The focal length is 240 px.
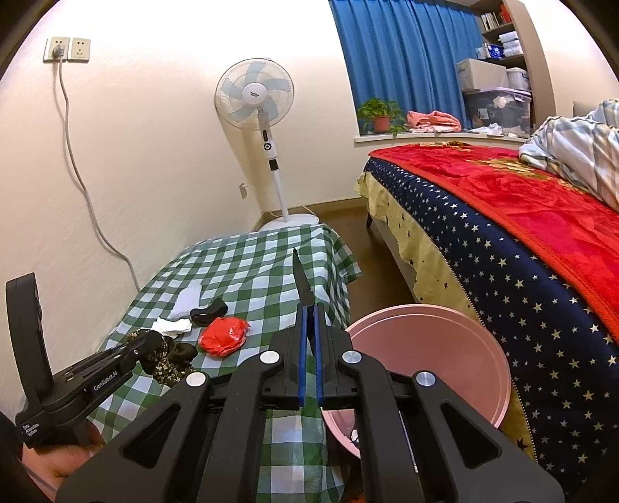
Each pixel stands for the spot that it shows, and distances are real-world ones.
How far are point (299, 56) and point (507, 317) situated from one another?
1.697 metres

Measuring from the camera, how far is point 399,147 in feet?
3.081

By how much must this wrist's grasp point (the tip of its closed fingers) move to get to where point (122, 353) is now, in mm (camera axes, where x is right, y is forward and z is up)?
(-148, 3, -42)

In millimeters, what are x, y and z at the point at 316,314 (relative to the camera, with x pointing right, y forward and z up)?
(4, 114, -30)

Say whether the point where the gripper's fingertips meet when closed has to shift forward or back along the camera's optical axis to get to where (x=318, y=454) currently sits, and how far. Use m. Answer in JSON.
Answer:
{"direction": "forward", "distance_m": 0.044}

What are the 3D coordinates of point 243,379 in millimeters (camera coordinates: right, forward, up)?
(-21, 67, -40)

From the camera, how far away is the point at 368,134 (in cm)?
152.2

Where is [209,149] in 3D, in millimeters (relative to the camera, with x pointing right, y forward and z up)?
(-473, 977, 494)

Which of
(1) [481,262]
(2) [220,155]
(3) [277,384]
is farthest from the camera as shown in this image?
(2) [220,155]

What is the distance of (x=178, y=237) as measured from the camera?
0.719 meters

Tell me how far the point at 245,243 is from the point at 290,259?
0.638ft

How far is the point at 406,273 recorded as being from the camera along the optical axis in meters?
0.655

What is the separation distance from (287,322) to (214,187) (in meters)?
0.885

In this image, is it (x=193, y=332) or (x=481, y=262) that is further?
(x=193, y=332)

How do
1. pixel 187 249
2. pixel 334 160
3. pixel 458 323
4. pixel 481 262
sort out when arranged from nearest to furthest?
pixel 481 262
pixel 458 323
pixel 187 249
pixel 334 160

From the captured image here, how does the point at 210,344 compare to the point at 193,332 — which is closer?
the point at 210,344

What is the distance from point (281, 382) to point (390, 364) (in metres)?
0.357

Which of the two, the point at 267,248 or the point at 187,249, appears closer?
the point at 267,248

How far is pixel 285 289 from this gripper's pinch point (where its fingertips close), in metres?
0.289

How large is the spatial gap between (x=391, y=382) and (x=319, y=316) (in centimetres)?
5.3

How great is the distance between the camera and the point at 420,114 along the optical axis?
155.8cm

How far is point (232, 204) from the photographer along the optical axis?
3.954ft

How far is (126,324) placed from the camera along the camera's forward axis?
37.3 cm

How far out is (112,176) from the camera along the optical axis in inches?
16.58

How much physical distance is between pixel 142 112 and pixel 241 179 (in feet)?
2.876

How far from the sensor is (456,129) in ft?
4.372

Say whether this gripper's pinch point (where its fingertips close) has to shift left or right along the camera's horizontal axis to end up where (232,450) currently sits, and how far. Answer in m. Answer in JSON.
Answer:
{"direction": "left", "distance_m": 0.019}
